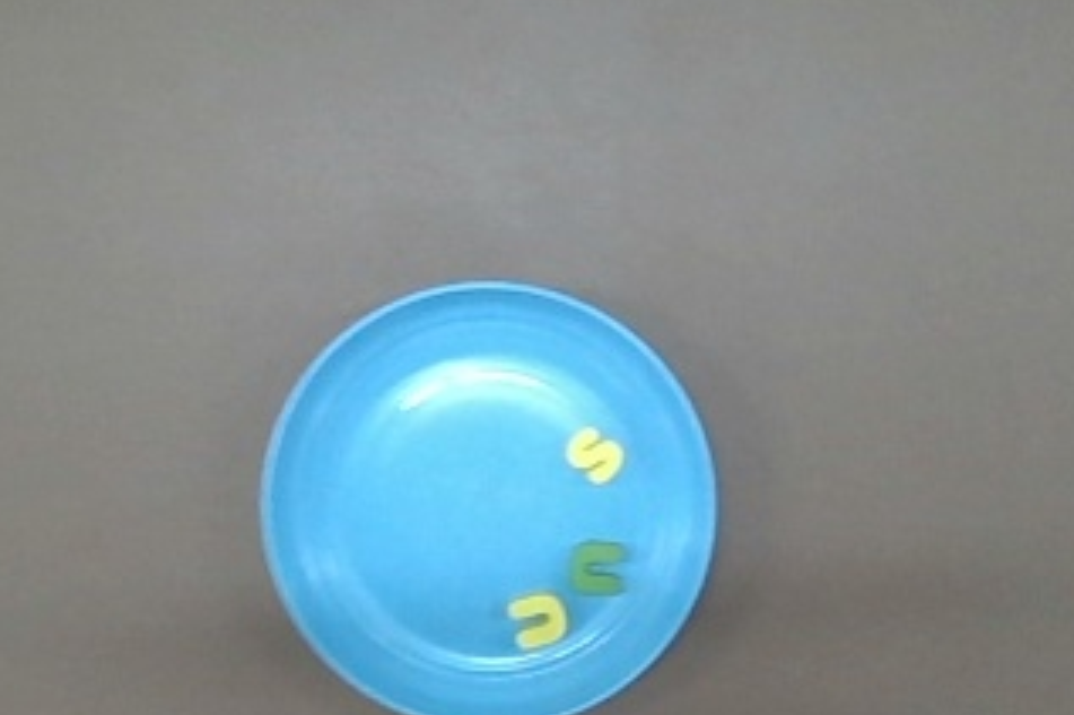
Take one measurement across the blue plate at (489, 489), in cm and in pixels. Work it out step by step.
Actual size ≈ 19.7 cm
Opposite edges: (262, 506), (713, 506)
Size in the image = 713 - 262 = 451 px
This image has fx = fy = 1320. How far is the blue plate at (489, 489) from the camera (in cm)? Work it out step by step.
Distance = focal length · actual size / size in the image = 1320 · 19.7 / 451 = 57.7 cm
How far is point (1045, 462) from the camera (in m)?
0.582
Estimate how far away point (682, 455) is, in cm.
57.1
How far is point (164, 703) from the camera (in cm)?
61.9
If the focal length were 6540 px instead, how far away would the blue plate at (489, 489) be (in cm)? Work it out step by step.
Distance = focal length · actual size / size in the image = 6540 · 19.7 / 451 = 285.7 cm
